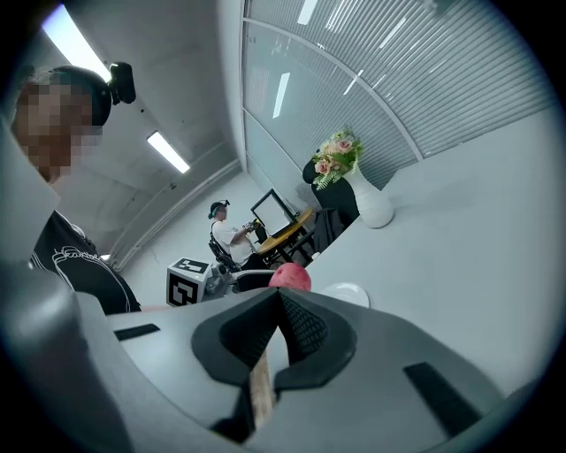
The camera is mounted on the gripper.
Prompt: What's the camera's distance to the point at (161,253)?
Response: 3352 mm

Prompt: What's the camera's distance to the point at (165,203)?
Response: 3203 mm

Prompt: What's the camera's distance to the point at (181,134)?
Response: 2338 mm

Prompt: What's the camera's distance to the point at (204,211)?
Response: 3713 mm

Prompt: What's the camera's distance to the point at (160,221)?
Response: 3129 mm

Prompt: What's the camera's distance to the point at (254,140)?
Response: 2074 mm

